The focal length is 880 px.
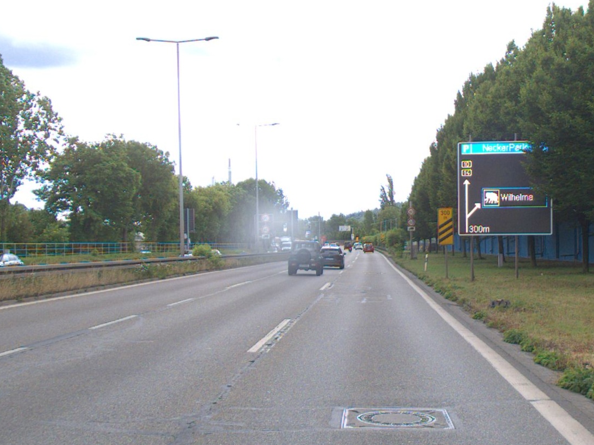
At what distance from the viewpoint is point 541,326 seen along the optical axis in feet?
49.1

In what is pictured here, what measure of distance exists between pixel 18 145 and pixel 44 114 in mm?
5243

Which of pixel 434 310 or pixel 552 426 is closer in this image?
pixel 552 426

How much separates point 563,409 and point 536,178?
22.1 m

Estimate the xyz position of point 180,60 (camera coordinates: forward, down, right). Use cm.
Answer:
(4584, -787, -587)

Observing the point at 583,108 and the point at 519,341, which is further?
the point at 583,108

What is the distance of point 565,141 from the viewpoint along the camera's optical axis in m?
28.0

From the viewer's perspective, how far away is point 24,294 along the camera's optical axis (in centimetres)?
2365

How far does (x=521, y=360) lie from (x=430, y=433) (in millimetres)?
4970

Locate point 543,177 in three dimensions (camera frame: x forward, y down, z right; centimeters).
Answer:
(3352, -170, 960)

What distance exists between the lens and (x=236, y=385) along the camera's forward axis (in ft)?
31.4

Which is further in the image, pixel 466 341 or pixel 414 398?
pixel 466 341

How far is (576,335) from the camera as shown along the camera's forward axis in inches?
530

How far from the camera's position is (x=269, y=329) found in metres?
16.0

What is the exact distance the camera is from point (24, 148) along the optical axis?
77.1 metres

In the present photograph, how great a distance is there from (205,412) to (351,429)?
155 centimetres

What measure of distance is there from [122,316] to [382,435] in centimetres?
1223

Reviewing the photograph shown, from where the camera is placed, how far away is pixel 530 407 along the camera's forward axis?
8.09m

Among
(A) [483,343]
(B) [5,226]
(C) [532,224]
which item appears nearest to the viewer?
(A) [483,343]

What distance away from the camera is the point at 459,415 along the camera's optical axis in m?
7.95

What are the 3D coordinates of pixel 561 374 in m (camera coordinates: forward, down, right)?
(10.18, 1.73, 3.15)

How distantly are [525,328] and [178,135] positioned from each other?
33256mm

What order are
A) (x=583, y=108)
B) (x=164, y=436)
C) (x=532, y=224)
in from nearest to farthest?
(x=164, y=436) → (x=583, y=108) → (x=532, y=224)
